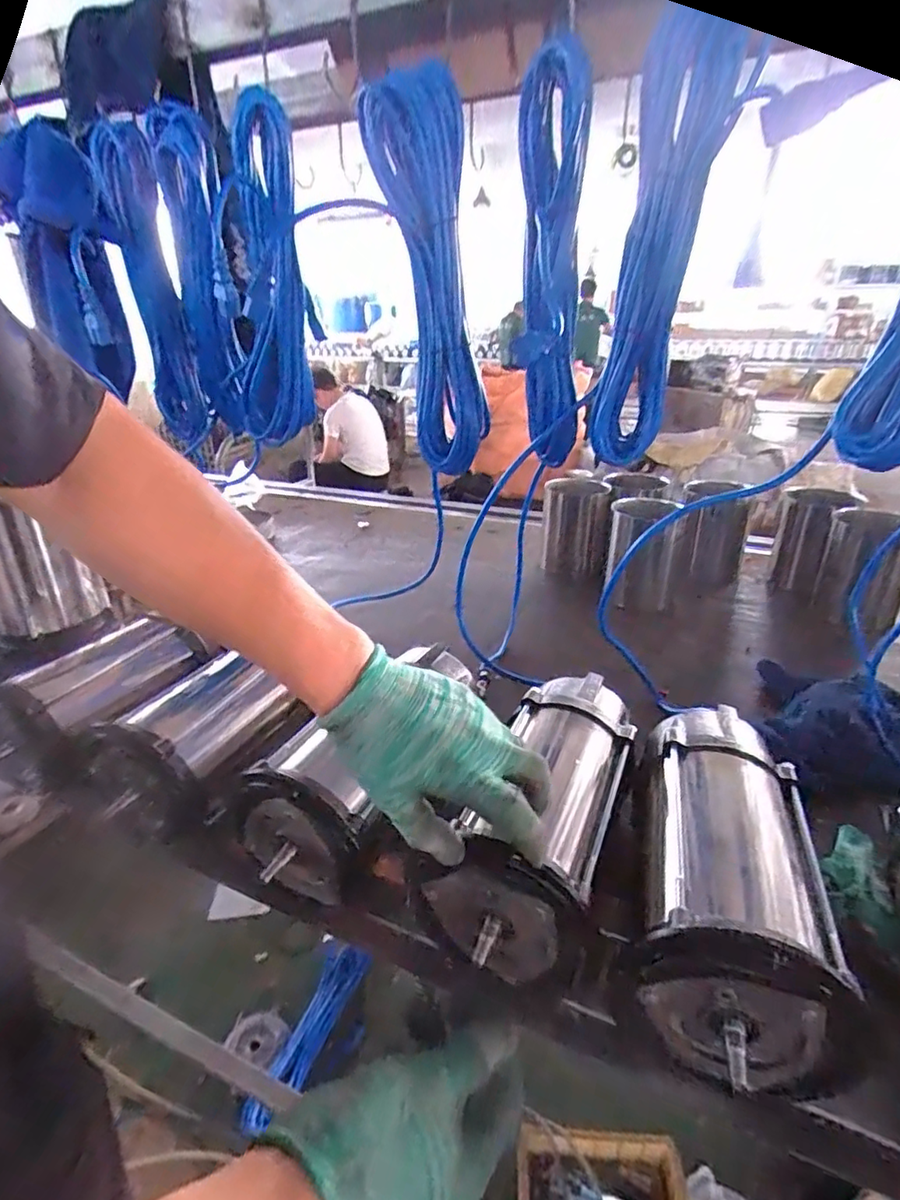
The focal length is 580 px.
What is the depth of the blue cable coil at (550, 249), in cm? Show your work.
Endpoints: (555, 35), (553, 467)
True span ≈ 42.5 cm
Span in pixels = √((555 - 553)² + (467 - 35)²) = 432 px
Distance from the camera = focal length · true span / span in pixels = 580 · 42.5 / 432 = 57.1 cm
